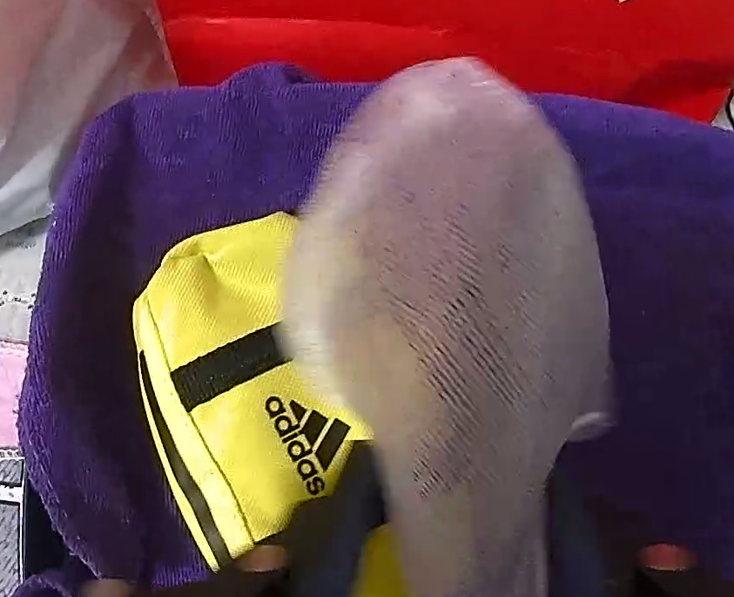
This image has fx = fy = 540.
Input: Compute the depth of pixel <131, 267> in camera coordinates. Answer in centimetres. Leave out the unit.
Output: 15.5
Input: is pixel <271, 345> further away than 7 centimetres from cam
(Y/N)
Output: Y
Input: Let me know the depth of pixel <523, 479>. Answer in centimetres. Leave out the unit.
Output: 9.4
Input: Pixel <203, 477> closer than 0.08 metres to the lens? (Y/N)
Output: N
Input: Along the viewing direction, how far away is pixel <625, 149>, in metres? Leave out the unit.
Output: 0.174
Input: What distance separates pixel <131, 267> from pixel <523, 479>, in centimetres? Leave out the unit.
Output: 12.7
